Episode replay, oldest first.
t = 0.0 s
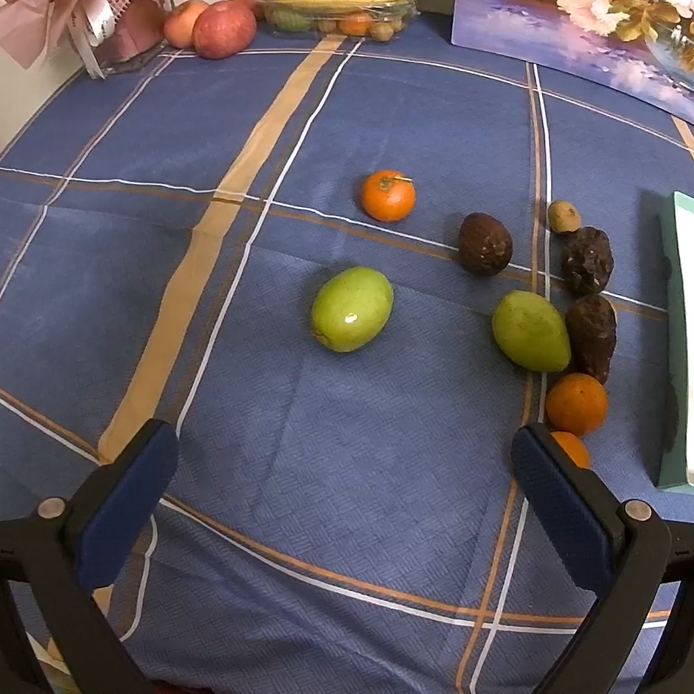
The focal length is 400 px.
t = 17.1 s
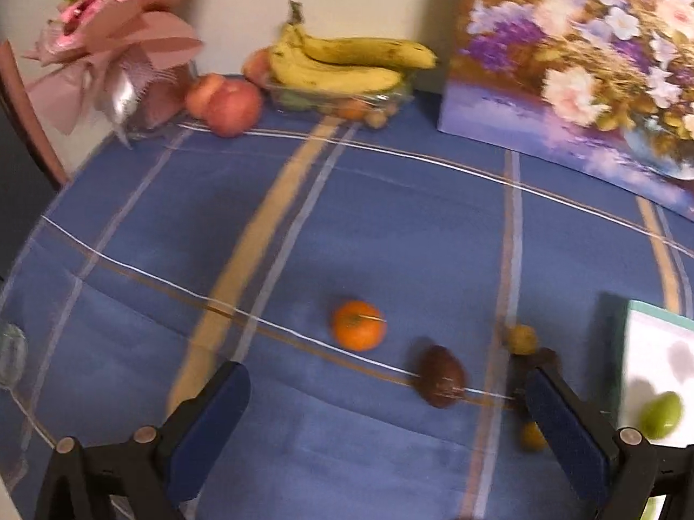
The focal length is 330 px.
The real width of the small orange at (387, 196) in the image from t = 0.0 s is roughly 1.4 inches.
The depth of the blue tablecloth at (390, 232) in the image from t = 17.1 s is 11.6 inches.
